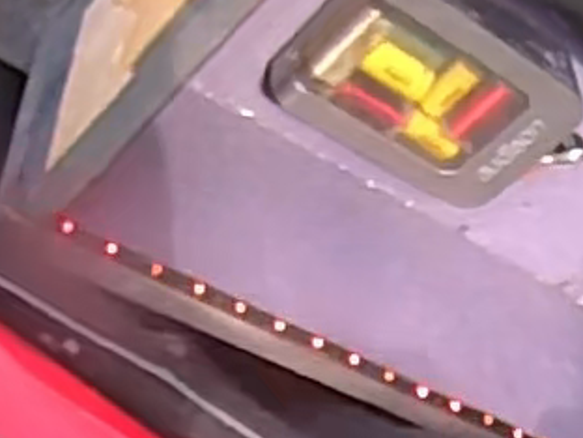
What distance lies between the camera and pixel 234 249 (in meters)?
0.537

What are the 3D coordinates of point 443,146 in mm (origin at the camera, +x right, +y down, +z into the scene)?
(72, -34, 572)

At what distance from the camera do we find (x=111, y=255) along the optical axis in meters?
0.485

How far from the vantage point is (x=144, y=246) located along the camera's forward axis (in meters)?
0.501

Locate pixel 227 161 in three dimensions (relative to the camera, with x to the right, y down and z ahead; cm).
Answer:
(-2.9, -2.6, 56.5)

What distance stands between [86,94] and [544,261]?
310 millimetres

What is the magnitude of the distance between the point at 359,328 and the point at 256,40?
144 millimetres

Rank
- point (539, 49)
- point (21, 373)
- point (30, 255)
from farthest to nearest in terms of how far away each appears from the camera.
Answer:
point (539, 49)
point (30, 255)
point (21, 373)

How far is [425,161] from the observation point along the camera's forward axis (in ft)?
1.855

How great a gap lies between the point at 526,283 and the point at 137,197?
23.5cm

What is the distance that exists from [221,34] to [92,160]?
0.073m

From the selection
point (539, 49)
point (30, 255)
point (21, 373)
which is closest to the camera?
point (21, 373)

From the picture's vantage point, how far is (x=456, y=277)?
0.613 metres

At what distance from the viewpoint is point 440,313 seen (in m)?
0.593

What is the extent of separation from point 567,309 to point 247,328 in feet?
0.816

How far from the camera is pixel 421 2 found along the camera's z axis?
1.658 ft

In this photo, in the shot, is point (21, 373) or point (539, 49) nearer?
point (21, 373)

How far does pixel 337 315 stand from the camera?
55.4 centimetres

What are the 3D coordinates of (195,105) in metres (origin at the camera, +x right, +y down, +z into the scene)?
(-0.044, -0.053, 0.579)

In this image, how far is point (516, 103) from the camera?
1.786 ft

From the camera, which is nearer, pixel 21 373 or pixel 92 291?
pixel 21 373

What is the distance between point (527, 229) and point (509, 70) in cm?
14.0
